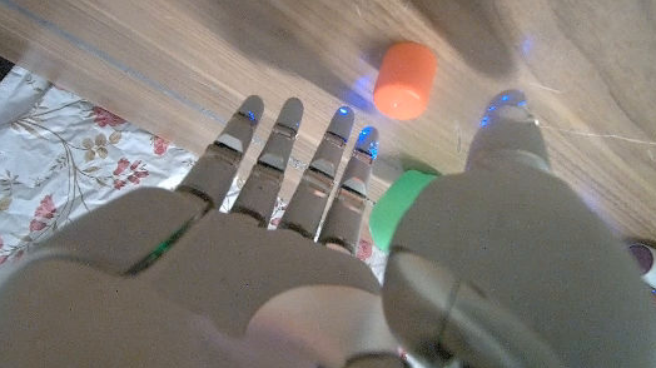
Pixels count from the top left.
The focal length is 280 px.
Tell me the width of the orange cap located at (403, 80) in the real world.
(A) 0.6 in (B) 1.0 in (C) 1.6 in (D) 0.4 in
(B)
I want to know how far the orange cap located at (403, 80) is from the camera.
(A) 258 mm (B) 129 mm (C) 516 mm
(B)
